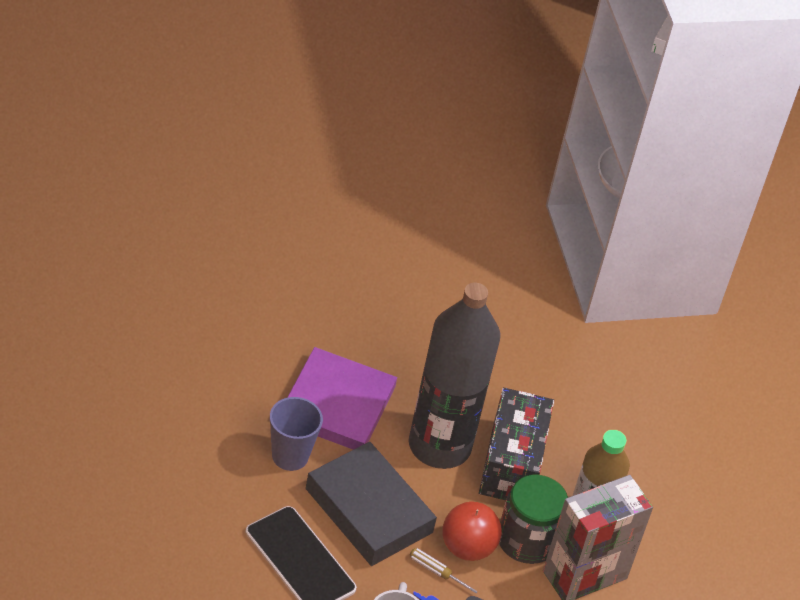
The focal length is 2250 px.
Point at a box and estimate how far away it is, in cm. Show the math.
Position in the image: (370, 503)
Endpoints: (334, 459), (407, 546)
Apparent size = √((407 - 334)² + (546 - 459)²) = 114 px
Real size ≈ 15.4 cm
Distance = focal length · real size / apparent size = 2250 · 15.4 / 114 = 303.9 cm
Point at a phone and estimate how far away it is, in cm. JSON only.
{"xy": [299, 557], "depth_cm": 290.4}
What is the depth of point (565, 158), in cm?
332.9
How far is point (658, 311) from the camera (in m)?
3.272
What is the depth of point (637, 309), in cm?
325.9
